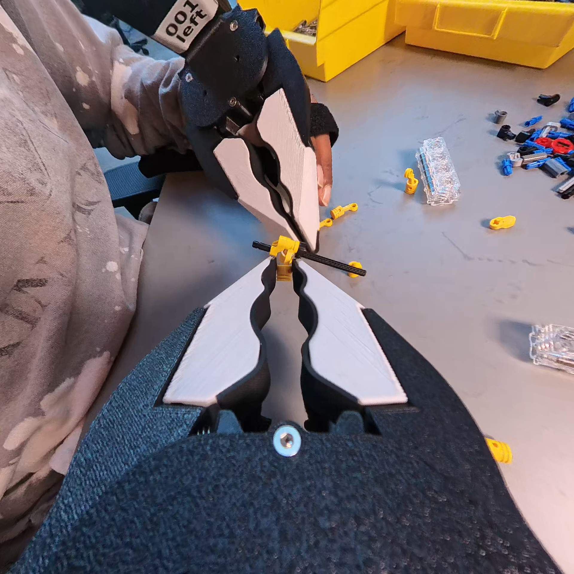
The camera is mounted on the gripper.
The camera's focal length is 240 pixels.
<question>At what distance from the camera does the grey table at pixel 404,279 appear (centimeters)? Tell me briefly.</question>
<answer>That's 19 cm.</answer>
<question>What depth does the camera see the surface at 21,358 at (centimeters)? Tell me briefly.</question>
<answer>The camera is 16 cm from the surface at 21,358.</answer>
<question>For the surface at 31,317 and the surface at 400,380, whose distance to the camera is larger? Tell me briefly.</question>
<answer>That's the surface at 31,317.</answer>
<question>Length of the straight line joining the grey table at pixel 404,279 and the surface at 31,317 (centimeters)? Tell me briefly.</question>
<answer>About 27 cm, straight-line.</answer>
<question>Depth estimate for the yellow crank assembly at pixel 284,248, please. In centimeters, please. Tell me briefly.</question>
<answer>I'd say 15 cm.</answer>
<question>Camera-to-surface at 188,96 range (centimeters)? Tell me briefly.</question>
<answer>The depth is 17 cm.</answer>
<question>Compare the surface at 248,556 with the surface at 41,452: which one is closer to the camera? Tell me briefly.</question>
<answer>I'd say the surface at 248,556.</answer>
